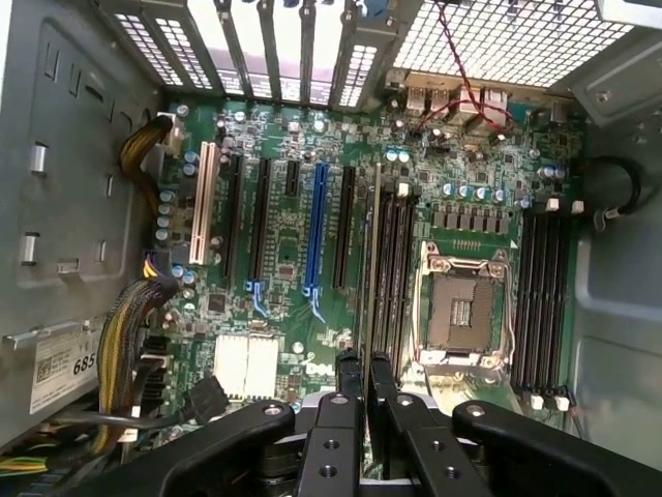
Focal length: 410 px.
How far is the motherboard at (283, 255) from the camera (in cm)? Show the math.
Physical size ≈ 26.9 cm
Opposite edges: (156, 254), (519, 258)
Size in pixels = √((519 − 156)² + (258 − 254)²) = 363 px
Depth = focal length × physical size ÷ size in pixels = 410 × 26.9 ÷ 363 = 30.4 cm
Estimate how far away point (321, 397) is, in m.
0.12
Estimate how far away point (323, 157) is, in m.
0.31
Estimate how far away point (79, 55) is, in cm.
19.3
